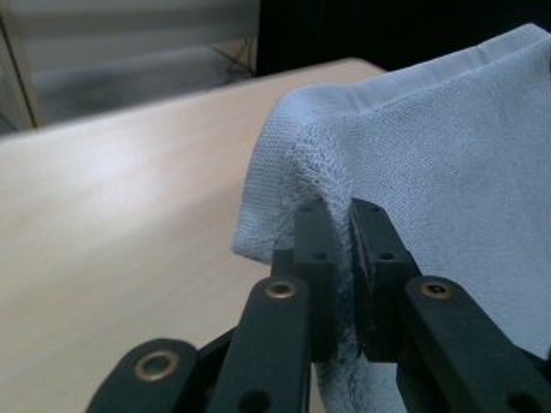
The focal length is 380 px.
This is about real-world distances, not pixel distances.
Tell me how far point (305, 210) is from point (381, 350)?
41mm

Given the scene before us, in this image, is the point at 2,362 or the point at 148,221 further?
the point at 148,221

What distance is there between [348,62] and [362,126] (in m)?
0.548

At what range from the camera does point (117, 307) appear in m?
0.248

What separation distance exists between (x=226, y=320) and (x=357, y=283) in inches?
7.04

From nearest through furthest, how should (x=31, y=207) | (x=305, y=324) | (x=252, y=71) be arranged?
1. (x=305, y=324)
2. (x=31, y=207)
3. (x=252, y=71)

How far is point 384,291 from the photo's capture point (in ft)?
0.249

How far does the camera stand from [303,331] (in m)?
0.059

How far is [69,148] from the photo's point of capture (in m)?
0.364

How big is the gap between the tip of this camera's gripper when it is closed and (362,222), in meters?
0.020

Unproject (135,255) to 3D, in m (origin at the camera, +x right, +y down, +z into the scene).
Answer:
(-0.102, 0.036, 0.281)

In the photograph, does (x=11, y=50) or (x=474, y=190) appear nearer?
(x=474, y=190)

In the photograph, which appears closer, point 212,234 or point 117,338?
point 117,338

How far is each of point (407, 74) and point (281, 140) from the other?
10.7 cm

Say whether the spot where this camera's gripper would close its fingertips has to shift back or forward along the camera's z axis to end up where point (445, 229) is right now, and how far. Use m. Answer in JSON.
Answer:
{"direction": "forward", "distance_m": 0.066}

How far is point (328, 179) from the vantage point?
11.4 cm

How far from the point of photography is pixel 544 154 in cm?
23.2

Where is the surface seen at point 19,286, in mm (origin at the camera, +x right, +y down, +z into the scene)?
(-164, 52, 251)

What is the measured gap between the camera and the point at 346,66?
0.641m

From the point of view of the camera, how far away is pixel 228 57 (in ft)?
7.540

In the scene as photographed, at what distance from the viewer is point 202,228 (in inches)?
12.24

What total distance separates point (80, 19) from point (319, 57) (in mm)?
849

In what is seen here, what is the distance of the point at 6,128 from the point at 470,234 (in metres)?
1.593

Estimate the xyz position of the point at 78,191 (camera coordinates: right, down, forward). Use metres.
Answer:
(-0.164, -0.012, 0.323)

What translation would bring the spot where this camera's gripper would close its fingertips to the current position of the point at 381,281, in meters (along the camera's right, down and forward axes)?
(0.004, 0.008, -0.037)

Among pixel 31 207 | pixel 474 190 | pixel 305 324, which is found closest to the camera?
pixel 305 324

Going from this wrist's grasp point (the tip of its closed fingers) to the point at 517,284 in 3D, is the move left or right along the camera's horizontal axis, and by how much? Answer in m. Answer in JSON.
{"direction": "right", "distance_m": 0.121}
